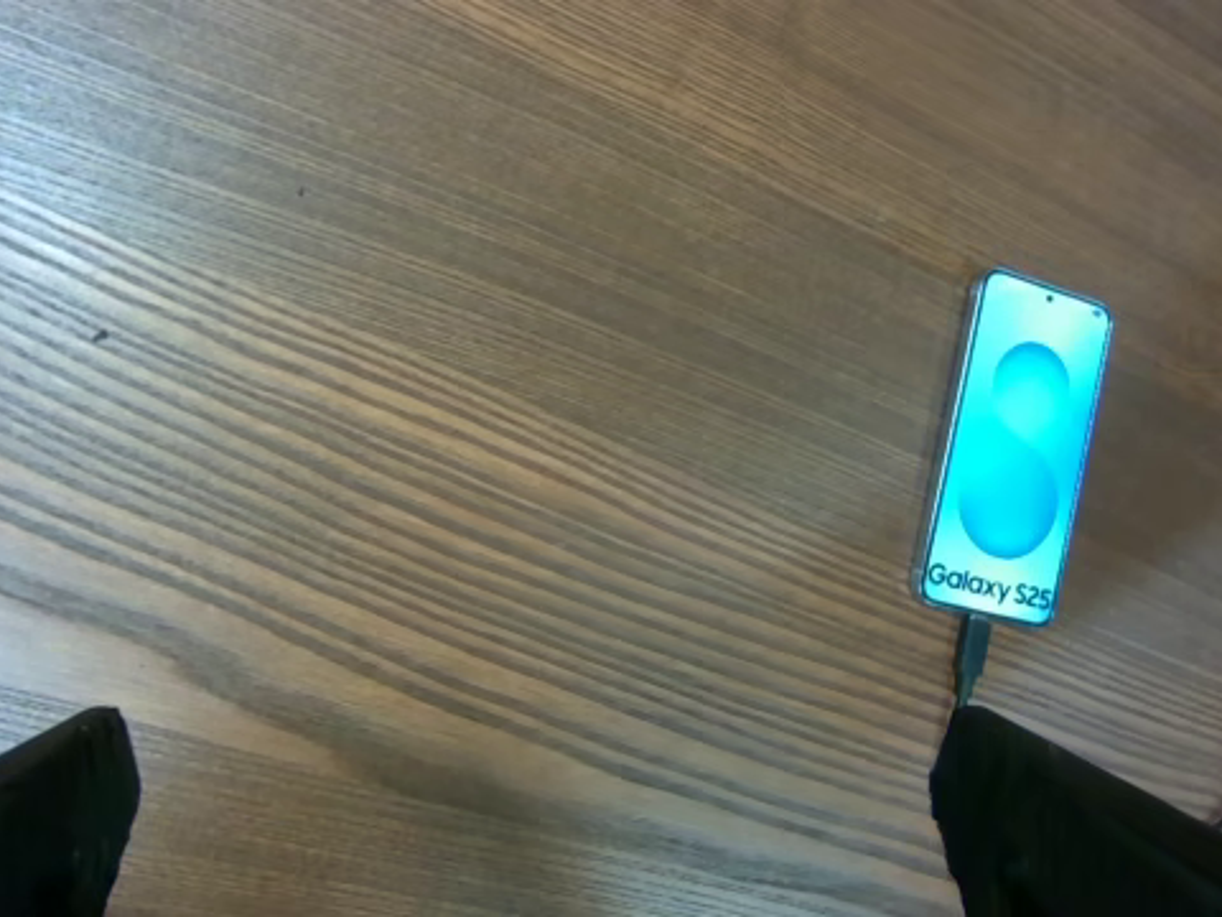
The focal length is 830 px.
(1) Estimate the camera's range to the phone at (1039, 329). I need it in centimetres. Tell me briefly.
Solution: The estimated depth of the phone at (1039, 329) from the camera is 35.4 cm.
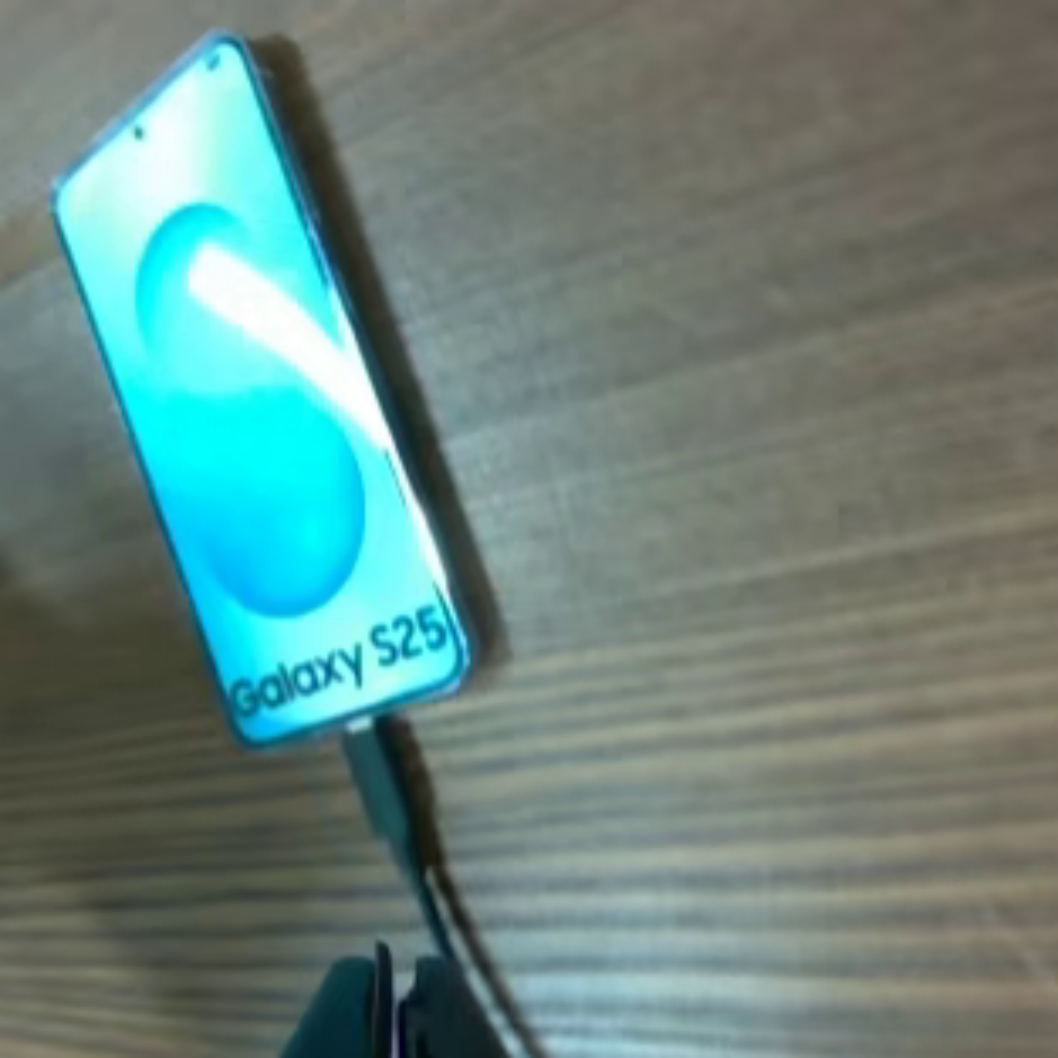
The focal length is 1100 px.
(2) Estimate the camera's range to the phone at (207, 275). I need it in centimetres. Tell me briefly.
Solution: The estimated depth of the phone at (207, 275) from the camera is 23.8 cm.
